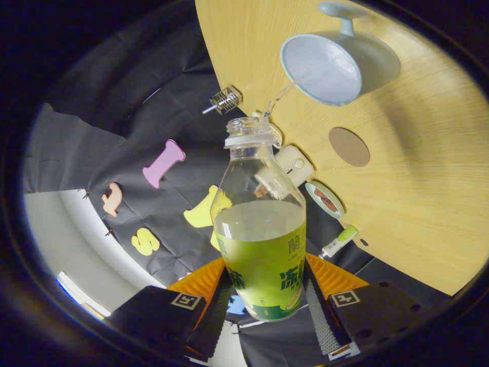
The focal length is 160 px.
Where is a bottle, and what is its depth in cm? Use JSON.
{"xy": [257, 210], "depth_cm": 7.6}
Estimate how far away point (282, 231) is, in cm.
7.7
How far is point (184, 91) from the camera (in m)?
0.66
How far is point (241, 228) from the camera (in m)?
0.07
